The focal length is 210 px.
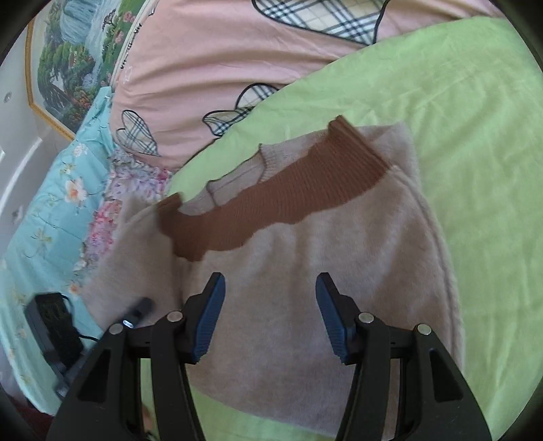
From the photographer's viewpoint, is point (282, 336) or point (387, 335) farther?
point (282, 336)

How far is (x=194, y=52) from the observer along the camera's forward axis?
0.867ft

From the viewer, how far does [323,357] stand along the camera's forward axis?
13.1cm

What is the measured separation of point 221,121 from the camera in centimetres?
42.9

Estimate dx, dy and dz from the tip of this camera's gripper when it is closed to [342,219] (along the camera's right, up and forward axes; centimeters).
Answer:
(5.9, 4.0, 3.5)

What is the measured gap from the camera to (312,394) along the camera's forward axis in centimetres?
11.9

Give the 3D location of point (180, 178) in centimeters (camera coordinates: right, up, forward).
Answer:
(-25.7, 13.0, 55.3)

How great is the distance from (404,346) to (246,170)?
0.304m

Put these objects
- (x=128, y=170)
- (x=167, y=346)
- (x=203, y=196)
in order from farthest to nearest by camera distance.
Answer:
(x=128, y=170)
(x=203, y=196)
(x=167, y=346)

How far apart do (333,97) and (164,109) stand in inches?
14.97

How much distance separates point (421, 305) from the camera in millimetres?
89

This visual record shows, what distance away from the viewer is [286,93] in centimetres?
30.9

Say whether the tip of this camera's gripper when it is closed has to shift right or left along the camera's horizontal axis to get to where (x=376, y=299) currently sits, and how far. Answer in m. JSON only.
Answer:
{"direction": "right", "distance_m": 0.066}

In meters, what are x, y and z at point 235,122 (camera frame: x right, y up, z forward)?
(-0.078, 0.228, 0.427)

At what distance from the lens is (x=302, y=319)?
152 mm

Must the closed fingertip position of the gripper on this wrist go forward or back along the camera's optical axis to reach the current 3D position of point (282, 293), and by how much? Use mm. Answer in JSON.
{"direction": "forward", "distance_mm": 41}

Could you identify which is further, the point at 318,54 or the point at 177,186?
the point at 177,186

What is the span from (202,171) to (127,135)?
329mm

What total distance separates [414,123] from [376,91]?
80 millimetres

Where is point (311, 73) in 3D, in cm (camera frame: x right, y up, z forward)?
(7.1, 25.9, 28.7)

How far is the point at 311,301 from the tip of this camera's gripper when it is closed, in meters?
0.045

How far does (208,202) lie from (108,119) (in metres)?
0.619

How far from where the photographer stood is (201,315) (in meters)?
0.079

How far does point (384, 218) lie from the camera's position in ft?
0.457

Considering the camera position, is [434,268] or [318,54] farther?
[318,54]

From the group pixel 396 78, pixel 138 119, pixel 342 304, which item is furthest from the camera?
pixel 138 119

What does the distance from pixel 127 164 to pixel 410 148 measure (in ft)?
2.546
